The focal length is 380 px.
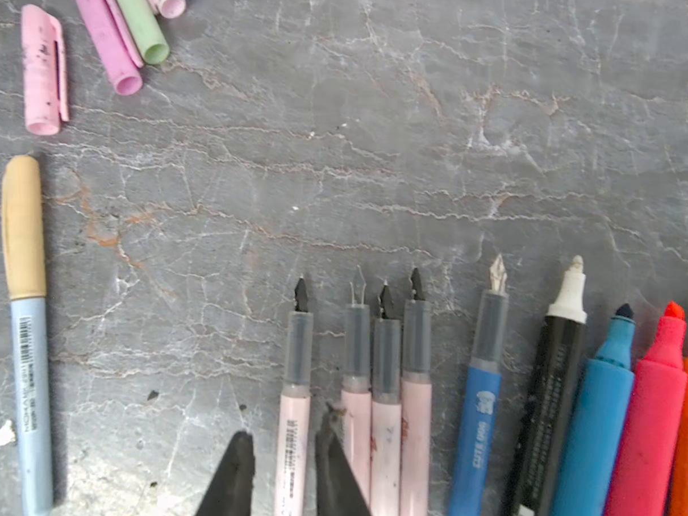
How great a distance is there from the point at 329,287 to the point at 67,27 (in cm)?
18.0

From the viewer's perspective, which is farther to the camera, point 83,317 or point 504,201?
point 504,201

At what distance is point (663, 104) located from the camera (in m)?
0.213

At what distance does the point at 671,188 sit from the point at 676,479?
11.6 centimetres

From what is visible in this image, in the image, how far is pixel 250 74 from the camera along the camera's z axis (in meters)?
0.181

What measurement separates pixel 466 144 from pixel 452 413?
0.370ft

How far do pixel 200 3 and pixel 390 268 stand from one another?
0.513ft

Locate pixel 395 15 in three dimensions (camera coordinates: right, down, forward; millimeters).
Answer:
(24, -115, 198)

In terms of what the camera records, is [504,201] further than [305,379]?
Yes

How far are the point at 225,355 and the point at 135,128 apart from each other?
0.357 feet

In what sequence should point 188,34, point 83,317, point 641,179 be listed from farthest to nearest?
point 641,179, point 188,34, point 83,317

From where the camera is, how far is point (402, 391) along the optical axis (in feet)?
0.542

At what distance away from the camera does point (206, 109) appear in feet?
0.574

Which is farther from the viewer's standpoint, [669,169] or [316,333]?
[669,169]

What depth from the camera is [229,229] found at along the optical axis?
168 millimetres

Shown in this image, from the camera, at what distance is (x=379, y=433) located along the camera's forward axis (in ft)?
0.523

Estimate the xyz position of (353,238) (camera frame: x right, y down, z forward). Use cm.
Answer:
(0.3, -0.9, 17.8)

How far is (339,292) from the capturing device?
0.173 m

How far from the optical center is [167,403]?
0.503 ft

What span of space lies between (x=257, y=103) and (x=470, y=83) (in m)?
0.104

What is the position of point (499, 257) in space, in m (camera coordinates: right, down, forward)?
(0.066, -0.001, 0.185)

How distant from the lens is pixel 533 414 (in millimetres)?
169

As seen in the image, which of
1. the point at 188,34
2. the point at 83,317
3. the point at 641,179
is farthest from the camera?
the point at 641,179
